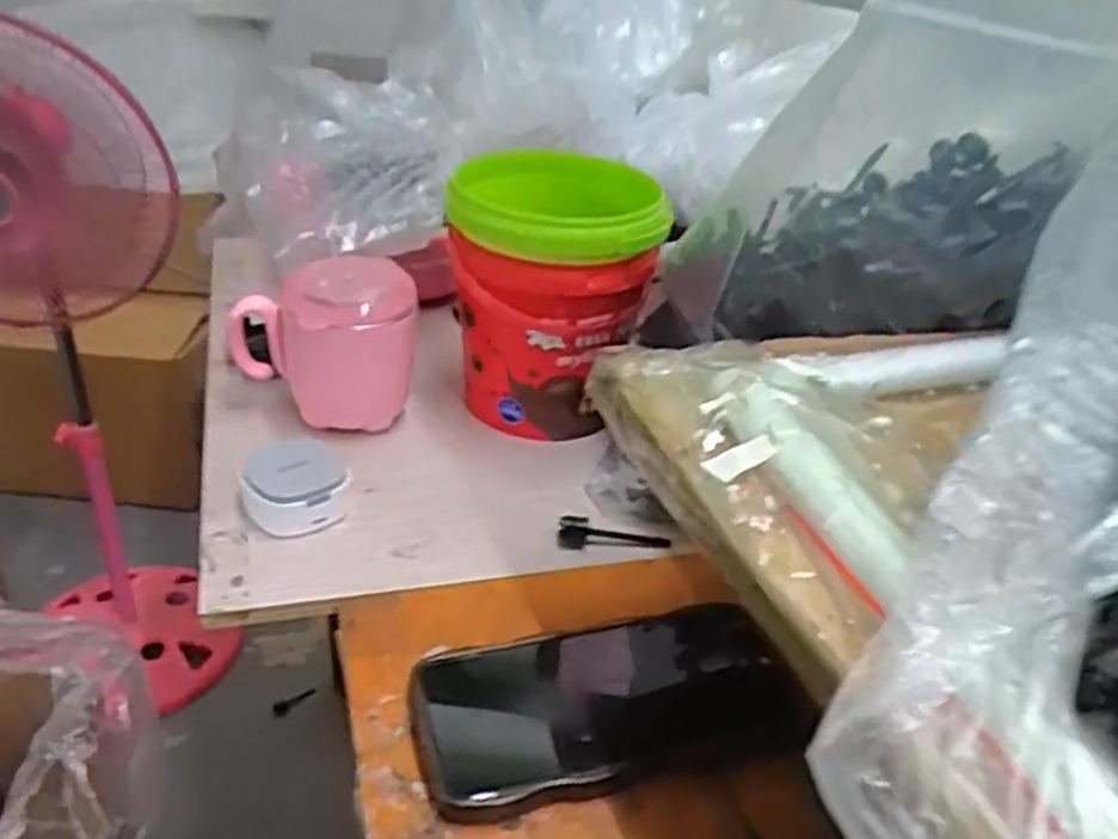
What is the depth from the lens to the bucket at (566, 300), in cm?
57.4
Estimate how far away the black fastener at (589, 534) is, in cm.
50.4
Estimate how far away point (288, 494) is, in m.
0.484
